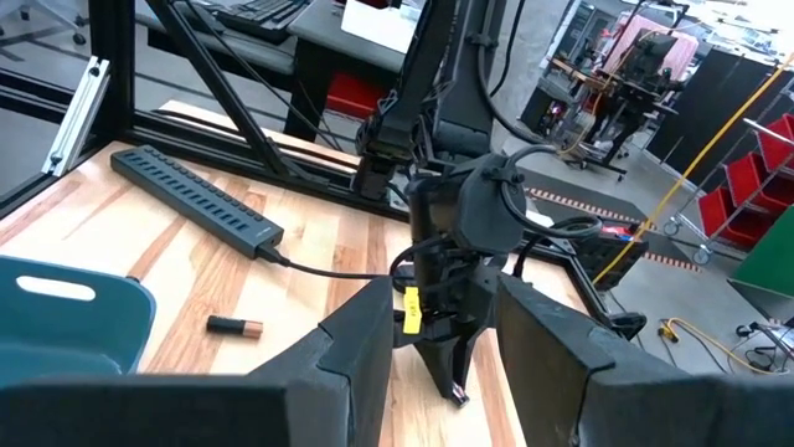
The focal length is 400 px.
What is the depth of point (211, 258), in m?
0.44
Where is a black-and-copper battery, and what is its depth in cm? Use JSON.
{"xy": [221, 324], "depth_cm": 36.8}
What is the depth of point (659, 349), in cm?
229.6
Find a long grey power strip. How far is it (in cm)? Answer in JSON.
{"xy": [238, 225], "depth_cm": 46.5}
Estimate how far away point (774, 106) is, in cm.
343.4
